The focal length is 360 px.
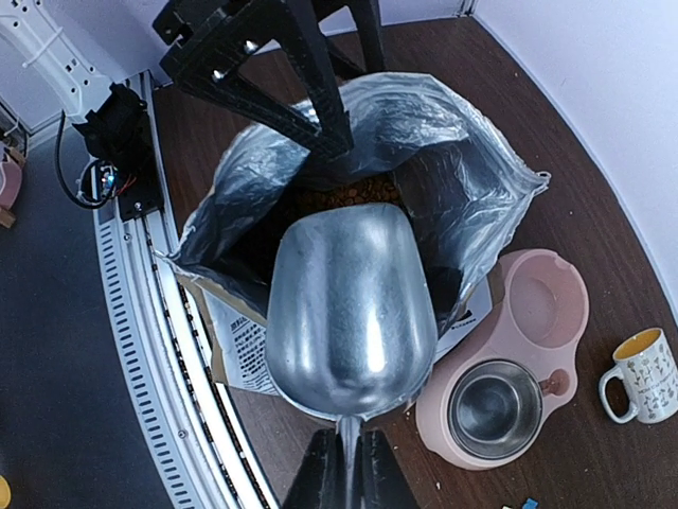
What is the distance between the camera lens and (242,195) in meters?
0.191

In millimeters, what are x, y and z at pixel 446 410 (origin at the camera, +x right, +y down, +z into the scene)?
(110, 171, 351)

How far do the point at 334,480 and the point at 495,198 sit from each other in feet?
0.558

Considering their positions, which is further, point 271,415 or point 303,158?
point 271,415

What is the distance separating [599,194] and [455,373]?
0.437m

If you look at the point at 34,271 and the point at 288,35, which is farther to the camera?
the point at 34,271

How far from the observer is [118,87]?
35.3 centimetres

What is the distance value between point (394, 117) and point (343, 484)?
0.174 meters

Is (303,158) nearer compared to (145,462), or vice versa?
(303,158)

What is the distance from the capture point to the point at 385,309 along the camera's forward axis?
122 mm

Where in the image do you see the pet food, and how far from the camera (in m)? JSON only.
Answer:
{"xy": [355, 194], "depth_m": 0.302}

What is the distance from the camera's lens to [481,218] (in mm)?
199

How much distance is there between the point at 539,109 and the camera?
0.579 meters

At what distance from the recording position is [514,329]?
38.4 cm

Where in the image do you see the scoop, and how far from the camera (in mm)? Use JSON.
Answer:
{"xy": [350, 308], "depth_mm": 121}

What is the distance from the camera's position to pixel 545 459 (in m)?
0.376

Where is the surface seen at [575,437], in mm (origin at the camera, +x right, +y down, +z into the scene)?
(326, 260, 386)

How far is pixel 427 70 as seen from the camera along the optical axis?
58.6 centimetres

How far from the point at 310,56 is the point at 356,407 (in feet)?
0.404
